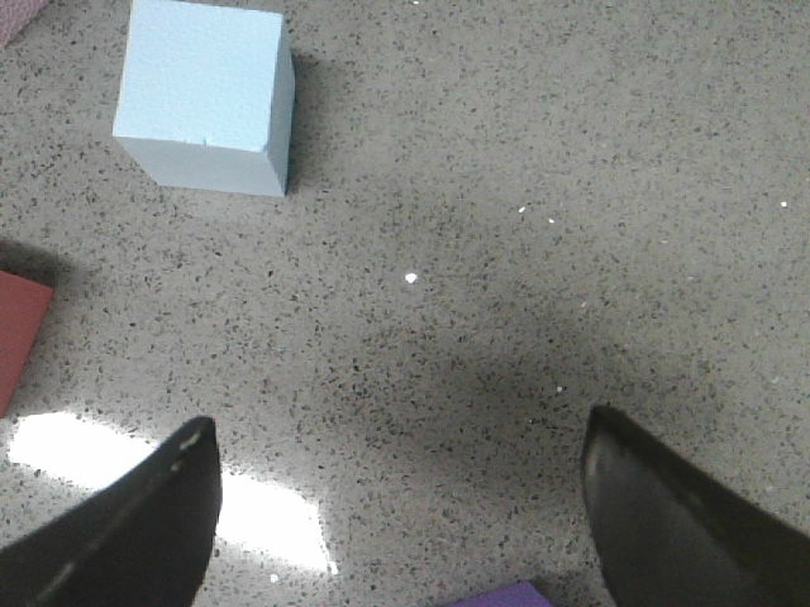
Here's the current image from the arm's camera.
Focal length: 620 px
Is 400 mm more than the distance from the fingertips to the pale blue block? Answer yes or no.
yes

